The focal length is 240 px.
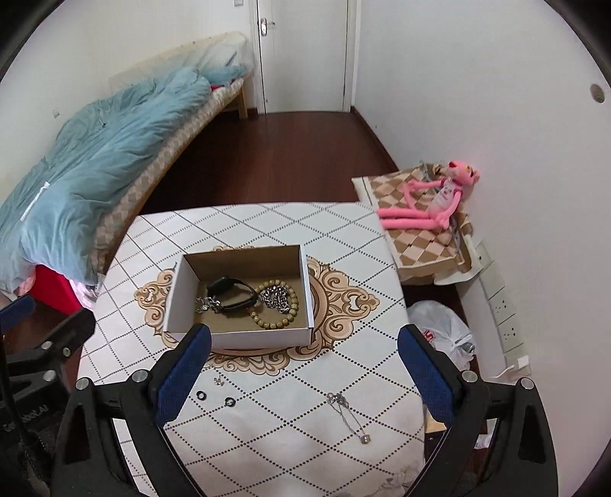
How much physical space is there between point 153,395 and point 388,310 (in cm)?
32.9

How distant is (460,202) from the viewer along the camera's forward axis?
26.64 inches

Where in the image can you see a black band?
[233, 293]

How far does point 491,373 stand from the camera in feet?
1.624

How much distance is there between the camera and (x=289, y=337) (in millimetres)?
265

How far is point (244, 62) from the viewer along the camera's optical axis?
1455 millimetres

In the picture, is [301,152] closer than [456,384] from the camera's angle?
No

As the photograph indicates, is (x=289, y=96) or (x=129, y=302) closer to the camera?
(x=129, y=302)

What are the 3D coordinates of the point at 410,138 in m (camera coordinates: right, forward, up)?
(0.551, 1.009, 0.624)

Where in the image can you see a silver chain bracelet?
(273, 298)

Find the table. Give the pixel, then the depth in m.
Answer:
(267,226), 0.439 m

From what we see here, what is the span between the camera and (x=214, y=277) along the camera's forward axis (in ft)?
1.169

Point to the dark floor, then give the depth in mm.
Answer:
(290, 153), 1483 mm

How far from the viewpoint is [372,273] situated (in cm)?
37.3

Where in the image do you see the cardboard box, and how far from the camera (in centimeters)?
(244, 338), 26.0 centimeters

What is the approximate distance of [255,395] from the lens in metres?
0.262

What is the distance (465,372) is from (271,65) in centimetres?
243.7

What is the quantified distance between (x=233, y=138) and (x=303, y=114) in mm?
798

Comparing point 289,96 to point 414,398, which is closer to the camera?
point 414,398

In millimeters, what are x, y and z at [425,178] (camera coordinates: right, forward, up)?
(490, 822, 329)

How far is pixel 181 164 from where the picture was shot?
1.462 metres

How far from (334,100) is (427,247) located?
2.004 meters

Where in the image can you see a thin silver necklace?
(348, 415)
